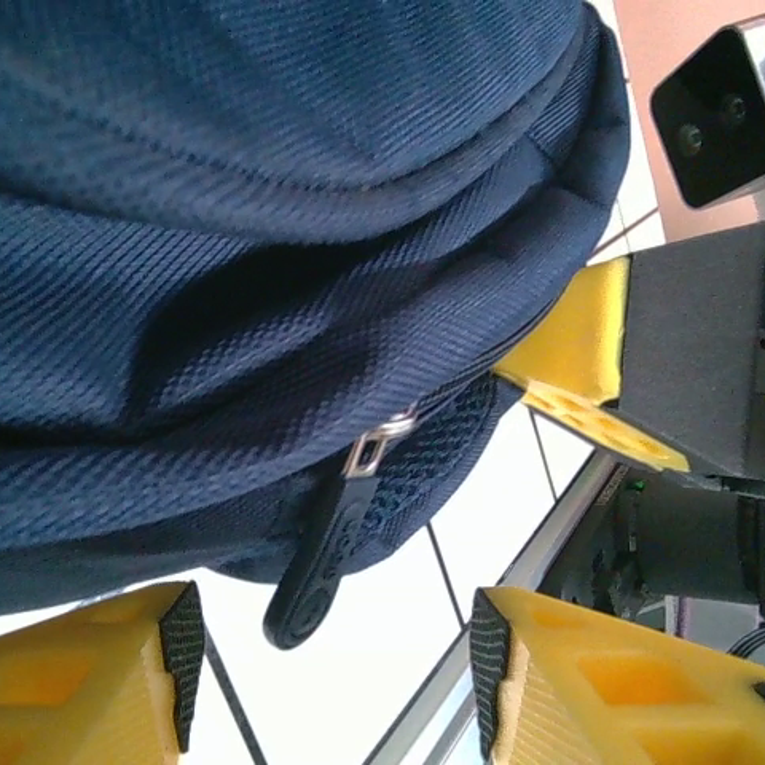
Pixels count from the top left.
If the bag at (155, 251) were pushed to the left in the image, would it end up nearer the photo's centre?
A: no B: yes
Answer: A
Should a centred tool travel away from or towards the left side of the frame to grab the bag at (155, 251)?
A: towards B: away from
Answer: A
